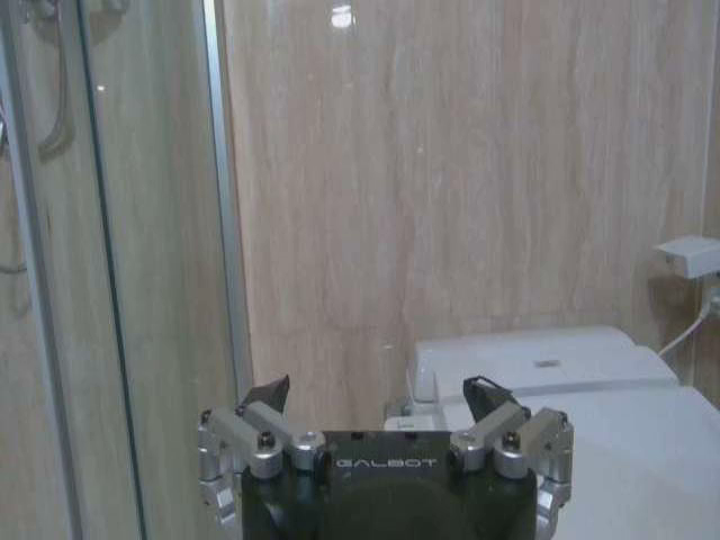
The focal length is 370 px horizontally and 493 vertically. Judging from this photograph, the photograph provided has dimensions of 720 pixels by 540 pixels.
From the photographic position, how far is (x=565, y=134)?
795 millimetres

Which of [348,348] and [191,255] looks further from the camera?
[348,348]

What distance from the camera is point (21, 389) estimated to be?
2.817 feet

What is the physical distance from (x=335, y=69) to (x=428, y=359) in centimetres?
49.8

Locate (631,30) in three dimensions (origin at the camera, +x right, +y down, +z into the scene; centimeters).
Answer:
(57.0, -39.2, 76.9)

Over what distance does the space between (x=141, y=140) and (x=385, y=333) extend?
0.572 meters

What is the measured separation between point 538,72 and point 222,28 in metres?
0.678

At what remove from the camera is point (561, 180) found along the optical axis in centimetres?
80.7

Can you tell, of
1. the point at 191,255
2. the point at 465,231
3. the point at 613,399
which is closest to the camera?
the point at 613,399

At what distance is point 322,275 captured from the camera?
2.744 feet

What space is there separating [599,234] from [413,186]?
42.9 cm

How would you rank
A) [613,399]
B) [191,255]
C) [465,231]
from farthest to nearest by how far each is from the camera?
[465,231]
[191,255]
[613,399]

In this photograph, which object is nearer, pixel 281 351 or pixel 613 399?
pixel 613 399

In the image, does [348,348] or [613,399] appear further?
[348,348]

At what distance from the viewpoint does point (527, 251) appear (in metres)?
0.826

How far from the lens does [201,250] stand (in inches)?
30.15

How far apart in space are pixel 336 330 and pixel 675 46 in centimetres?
86.2

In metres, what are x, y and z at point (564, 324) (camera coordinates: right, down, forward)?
(0.466, 0.082, 0.843)

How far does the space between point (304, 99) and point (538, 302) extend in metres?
0.629

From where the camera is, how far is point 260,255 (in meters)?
0.836

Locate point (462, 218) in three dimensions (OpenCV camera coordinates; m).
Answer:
(0.224, -0.098, 0.818)

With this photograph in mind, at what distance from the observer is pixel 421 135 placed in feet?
2.615

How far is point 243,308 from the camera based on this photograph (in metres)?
0.833
